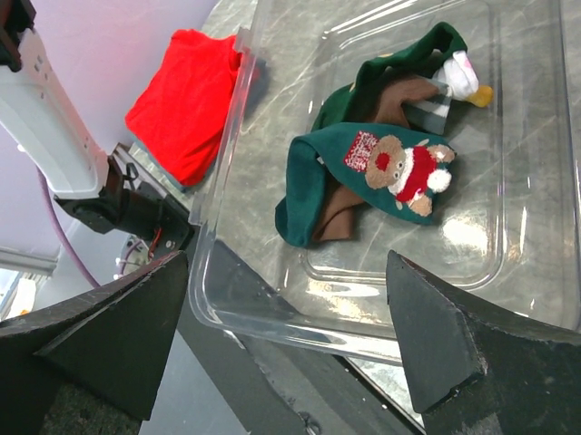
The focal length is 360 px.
> I need to know if the spot at (37, 362) is closer than 0.029 m to the camera. Reply YES or NO.
NO
> So is the spot at (162, 71) further from the camera than 1.3 m, would you say? Reply YES or NO.
NO
> How far from the spot at (109, 61) is the spot at (168, 304), in metres? Reply in plain English.
As the crow flies, the spot at (168, 304) to the spot at (109, 61) is 0.723 m.
